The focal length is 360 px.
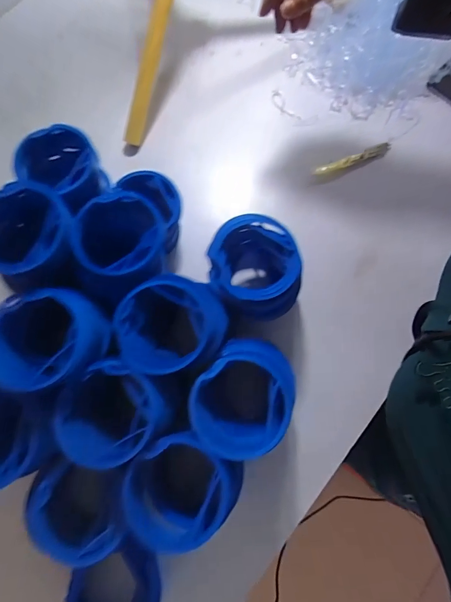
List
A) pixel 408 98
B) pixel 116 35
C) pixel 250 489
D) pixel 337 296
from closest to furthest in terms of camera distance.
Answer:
pixel 250 489 → pixel 337 296 → pixel 408 98 → pixel 116 35

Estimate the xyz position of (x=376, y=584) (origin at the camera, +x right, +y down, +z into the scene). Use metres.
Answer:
(0.482, 0.904, 1.136)

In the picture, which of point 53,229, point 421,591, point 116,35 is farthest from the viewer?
point 421,591

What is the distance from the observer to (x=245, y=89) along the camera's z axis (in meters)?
0.615

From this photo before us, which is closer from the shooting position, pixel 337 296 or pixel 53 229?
pixel 53 229

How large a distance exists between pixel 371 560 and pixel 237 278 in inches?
47.68

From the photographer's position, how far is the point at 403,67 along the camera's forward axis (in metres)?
0.535

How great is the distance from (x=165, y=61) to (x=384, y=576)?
152.6 cm

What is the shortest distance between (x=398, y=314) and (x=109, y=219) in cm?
38.6

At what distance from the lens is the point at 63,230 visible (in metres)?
0.345

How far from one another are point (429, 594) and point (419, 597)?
0.115ft

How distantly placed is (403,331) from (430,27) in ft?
1.126

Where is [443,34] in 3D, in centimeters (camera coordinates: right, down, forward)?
(23.6, -28.9, 38.6)

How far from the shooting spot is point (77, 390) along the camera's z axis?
1.108 feet

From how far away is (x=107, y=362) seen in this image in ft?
1.146

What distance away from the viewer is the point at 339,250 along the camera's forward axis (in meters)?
0.505

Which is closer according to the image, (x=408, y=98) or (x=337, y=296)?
(x=337, y=296)

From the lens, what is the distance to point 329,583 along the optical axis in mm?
1156

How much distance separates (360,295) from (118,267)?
1.035 feet

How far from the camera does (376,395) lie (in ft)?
1.485

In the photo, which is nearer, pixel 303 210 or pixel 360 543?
pixel 303 210

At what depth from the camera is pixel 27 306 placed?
0.339 metres

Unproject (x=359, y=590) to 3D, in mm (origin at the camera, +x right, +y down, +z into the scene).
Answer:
(427, 923, 1138)
